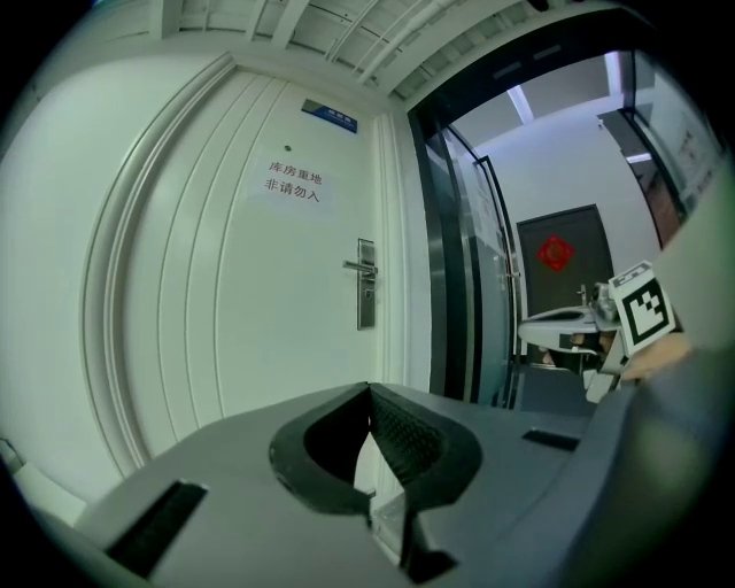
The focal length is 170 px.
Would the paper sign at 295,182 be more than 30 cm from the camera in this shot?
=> yes
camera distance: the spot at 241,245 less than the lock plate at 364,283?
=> yes
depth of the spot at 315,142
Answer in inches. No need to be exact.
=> Maybe 22 in.
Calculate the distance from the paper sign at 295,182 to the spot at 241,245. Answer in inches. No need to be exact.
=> About 11 in.
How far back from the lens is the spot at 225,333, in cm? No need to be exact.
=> I'd say 37 cm.
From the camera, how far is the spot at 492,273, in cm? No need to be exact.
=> 91 cm or so.
